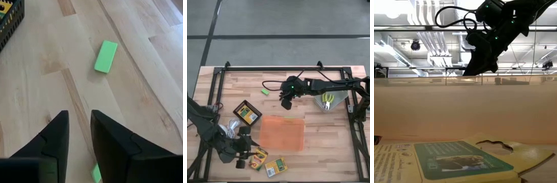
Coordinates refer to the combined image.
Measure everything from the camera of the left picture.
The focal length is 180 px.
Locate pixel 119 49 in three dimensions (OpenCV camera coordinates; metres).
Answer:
(0.041, -0.064, 0.287)

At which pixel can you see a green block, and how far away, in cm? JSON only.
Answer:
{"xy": [105, 56], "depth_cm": 26.9}

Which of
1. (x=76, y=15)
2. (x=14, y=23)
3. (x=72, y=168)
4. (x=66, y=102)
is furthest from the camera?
(x=76, y=15)

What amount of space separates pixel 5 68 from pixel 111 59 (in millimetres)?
153

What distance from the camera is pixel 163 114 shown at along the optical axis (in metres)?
0.251

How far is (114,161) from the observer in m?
0.078

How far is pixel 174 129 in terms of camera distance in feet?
0.801

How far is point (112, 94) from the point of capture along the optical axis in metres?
0.256

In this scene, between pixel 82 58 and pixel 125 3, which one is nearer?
pixel 82 58

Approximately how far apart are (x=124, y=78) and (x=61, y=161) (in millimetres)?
211

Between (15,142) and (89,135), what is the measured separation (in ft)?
0.299

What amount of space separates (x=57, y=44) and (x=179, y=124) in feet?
0.659

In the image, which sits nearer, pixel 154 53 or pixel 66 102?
pixel 66 102

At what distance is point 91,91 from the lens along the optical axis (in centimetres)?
25.5

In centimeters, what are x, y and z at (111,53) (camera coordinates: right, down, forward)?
(2.7, -5.4, 27.2)

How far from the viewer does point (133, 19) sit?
0.314m

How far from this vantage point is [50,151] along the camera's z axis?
0.062m

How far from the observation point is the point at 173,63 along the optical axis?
0.930 ft
